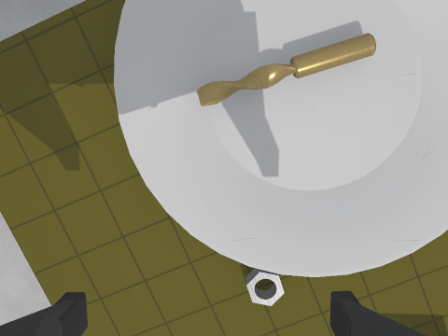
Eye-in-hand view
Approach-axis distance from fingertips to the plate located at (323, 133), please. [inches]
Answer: Roughly 2.4 in ahead of the tips.
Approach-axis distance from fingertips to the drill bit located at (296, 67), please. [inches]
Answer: Roughly 1.9 in ahead of the tips.
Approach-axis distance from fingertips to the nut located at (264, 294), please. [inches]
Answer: Roughly 2.5 in ahead of the tips.
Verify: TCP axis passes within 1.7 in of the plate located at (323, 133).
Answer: Nope.
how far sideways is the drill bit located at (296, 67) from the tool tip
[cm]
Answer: Probably 4.2 cm right.
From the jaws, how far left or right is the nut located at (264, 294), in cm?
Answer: Approximately 2.9 cm right.
